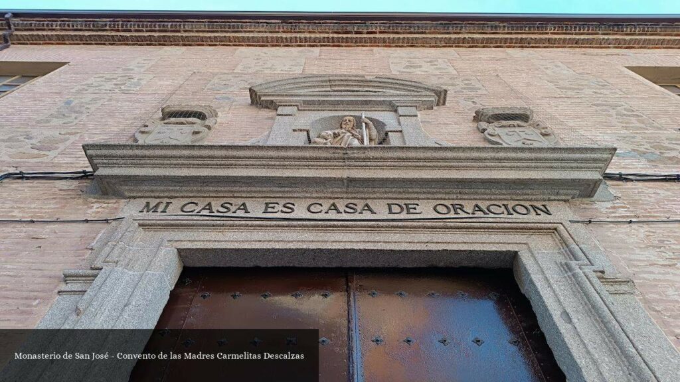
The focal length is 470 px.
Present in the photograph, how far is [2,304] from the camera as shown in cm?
316

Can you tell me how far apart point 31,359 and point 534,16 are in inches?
407

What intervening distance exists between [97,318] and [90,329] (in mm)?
75

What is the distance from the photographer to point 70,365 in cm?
271

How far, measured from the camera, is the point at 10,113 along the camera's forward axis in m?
5.91

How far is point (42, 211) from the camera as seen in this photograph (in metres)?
4.05

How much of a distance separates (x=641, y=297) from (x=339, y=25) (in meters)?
7.35

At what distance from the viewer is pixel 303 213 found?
3.98 metres

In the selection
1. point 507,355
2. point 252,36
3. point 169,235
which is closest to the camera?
point 507,355

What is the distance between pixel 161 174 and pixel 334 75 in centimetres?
326

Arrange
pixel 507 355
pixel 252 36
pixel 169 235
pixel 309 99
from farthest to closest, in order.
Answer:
pixel 252 36, pixel 309 99, pixel 169 235, pixel 507 355

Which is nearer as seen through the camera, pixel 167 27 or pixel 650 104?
pixel 650 104

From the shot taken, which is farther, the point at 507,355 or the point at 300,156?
the point at 300,156

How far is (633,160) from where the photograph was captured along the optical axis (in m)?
4.89

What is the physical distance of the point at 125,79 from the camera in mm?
7145

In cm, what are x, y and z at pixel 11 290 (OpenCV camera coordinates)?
(-231, 70, 329)

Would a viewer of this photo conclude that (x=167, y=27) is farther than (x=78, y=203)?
Yes

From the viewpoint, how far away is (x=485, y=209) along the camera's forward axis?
4020 mm

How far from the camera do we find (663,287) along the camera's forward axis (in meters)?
3.33

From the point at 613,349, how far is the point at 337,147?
8.49 ft

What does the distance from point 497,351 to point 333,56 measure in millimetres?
6434

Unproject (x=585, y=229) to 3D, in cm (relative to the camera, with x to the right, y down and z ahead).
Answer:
(201, 31, 383)

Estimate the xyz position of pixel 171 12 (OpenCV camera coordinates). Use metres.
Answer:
(-3.63, -3.86, 10.07)
